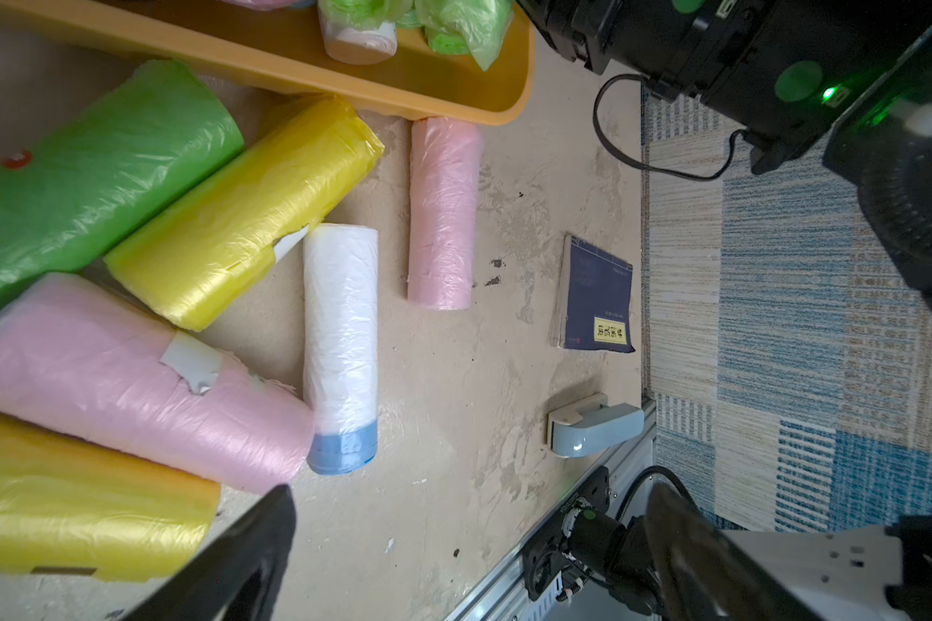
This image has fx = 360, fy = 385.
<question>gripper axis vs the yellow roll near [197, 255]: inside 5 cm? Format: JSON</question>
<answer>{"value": false}</answer>
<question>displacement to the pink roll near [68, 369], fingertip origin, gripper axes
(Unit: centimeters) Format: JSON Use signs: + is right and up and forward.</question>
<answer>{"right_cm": -14.8, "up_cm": 0.5, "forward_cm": 4.4}</answer>
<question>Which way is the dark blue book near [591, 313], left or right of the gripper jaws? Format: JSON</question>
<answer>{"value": "right"}</answer>
